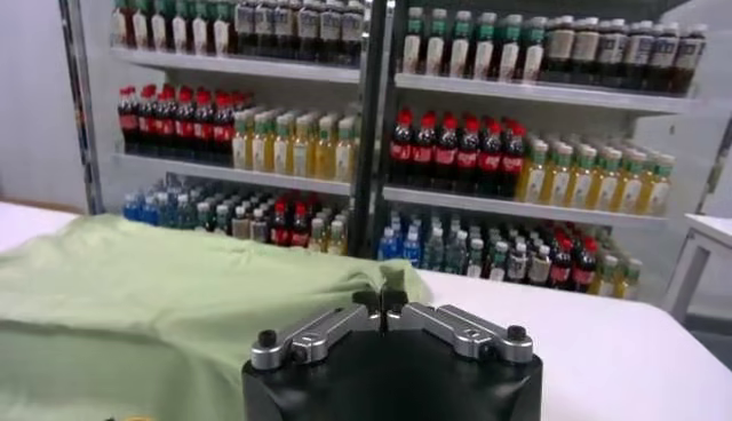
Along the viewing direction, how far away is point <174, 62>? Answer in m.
1.24 meters.

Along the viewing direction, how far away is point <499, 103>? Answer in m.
1.42 meters.

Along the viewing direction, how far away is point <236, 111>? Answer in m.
1.29 meters.

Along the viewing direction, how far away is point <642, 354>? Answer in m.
0.41 meters.

